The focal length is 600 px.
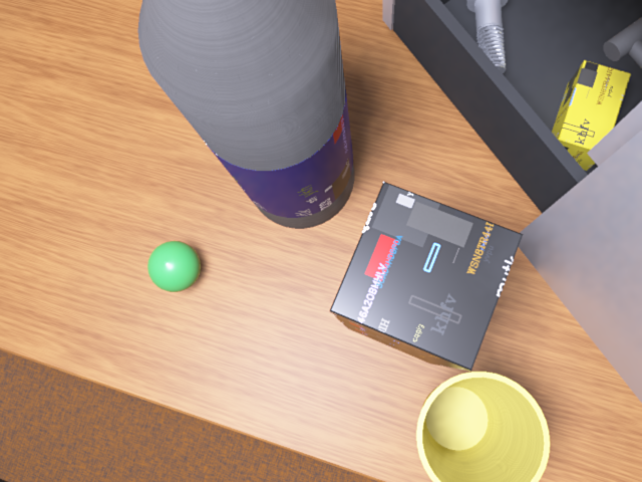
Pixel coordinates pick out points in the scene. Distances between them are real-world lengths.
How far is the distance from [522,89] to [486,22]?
0.193ft

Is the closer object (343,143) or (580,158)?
(343,143)

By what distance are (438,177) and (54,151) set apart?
325mm

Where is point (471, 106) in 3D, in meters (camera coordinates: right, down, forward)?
(0.112, -0.099, 0.441)

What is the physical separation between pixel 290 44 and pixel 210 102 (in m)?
0.041

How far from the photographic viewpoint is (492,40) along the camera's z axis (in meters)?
0.450

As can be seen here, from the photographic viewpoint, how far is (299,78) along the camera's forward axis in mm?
248

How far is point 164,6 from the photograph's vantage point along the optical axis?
222mm

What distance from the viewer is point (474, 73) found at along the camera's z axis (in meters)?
0.402

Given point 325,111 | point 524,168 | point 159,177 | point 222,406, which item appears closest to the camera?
point 325,111

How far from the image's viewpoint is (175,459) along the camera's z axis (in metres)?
1.122

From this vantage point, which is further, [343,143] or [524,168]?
[524,168]

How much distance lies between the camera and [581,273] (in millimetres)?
383

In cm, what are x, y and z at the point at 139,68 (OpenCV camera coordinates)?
(-15.7, -14.9, 51.8)

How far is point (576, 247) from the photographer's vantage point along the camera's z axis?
1.197ft

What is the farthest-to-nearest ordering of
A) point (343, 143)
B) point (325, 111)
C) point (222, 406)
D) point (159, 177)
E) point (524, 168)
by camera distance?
1. point (159, 177)
2. point (222, 406)
3. point (524, 168)
4. point (343, 143)
5. point (325, 111)

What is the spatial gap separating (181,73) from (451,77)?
0.257 metres

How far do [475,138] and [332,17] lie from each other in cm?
25.7

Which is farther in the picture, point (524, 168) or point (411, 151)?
point (411, 151)

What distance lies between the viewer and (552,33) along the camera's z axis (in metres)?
0.471

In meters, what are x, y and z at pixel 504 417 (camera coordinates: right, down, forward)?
(0.122, 0.117, 0.397)

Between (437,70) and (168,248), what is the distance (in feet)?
0.805

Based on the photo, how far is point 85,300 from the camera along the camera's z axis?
1.587 feet
